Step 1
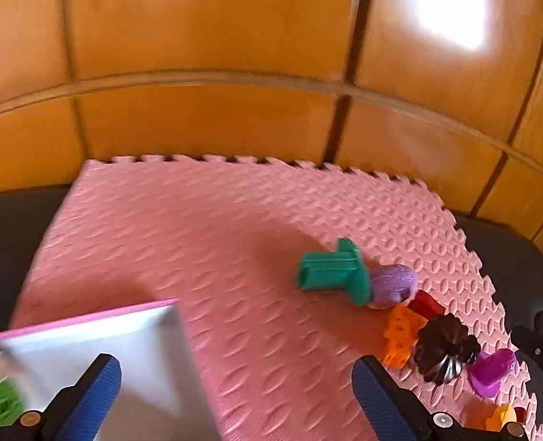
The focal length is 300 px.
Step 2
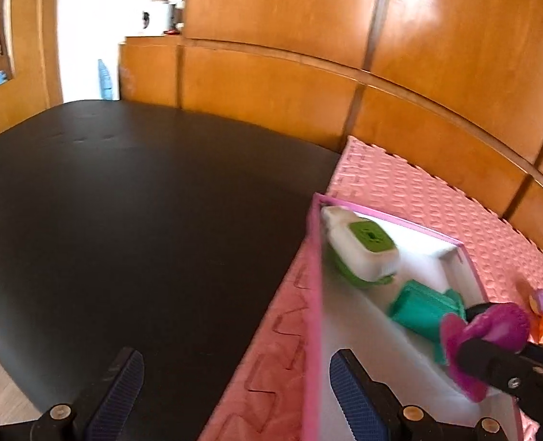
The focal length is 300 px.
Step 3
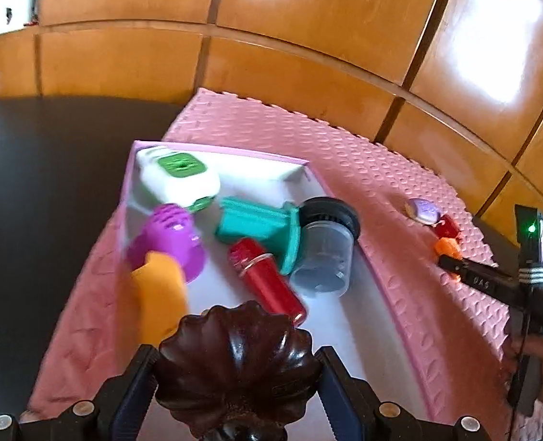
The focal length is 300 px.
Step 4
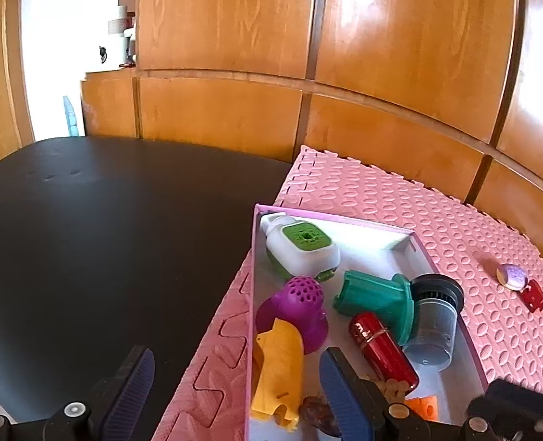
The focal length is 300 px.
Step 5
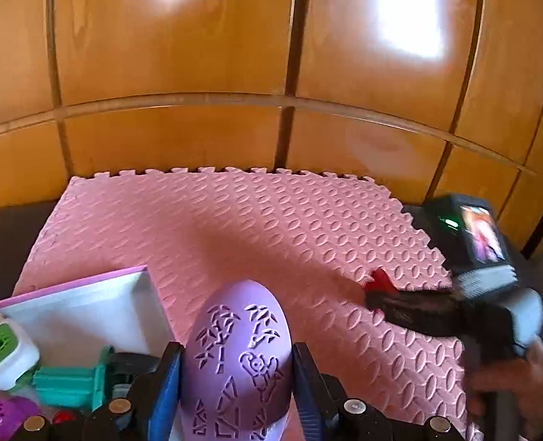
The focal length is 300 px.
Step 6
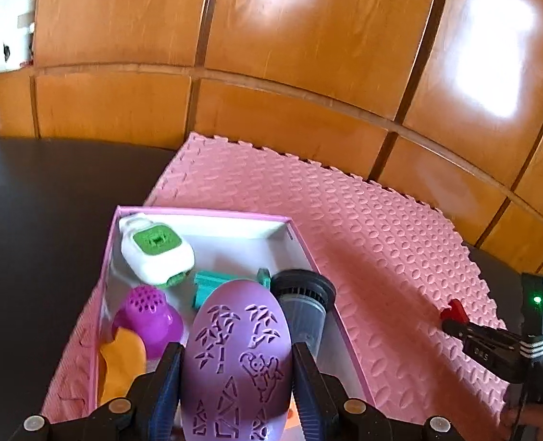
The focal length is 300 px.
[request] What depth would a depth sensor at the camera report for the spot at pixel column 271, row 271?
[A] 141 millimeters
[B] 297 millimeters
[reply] B
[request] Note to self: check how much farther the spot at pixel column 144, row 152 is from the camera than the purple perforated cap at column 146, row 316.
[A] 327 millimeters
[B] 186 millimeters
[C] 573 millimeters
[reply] A
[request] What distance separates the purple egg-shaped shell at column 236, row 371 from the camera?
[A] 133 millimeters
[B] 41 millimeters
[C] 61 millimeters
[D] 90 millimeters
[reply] D
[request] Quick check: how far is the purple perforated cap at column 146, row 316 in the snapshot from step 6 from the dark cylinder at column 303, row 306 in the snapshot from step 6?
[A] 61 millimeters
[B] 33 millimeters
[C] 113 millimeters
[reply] C
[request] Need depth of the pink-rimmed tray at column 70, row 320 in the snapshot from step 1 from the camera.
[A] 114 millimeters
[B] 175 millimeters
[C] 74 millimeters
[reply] B
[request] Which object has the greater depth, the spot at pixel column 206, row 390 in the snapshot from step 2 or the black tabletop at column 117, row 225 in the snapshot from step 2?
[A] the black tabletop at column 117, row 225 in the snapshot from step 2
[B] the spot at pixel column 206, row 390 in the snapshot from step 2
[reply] A
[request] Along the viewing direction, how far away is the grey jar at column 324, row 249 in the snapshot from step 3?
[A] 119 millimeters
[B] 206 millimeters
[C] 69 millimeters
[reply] B
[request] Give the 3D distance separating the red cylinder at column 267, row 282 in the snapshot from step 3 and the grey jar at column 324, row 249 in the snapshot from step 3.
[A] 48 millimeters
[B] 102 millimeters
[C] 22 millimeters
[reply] A
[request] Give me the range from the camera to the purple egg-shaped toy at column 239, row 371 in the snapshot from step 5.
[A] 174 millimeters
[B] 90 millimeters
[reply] B
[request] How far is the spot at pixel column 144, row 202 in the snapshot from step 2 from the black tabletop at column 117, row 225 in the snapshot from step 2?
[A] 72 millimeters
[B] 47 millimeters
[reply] B
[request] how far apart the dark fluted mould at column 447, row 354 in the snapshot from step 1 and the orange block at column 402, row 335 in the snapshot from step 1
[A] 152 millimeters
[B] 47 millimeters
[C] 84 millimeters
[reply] B
